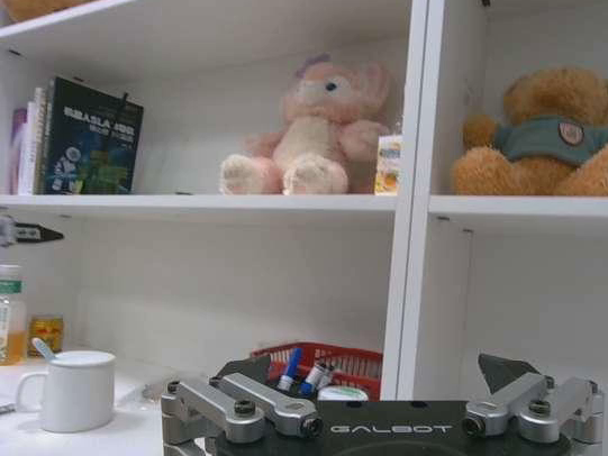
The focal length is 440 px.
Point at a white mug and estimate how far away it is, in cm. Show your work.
Location: (78, 389)
Edges: (66, 352), (66, 432)
Size in the image = 432 - 352 = 80 px
True size ≈ 11.1 cm
Distance = focal length · true size / size in the image = 440 · 11.1 / 80 = 61.0 cm
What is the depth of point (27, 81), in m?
1.000
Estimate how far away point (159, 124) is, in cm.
102.9
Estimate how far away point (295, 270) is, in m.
0.844
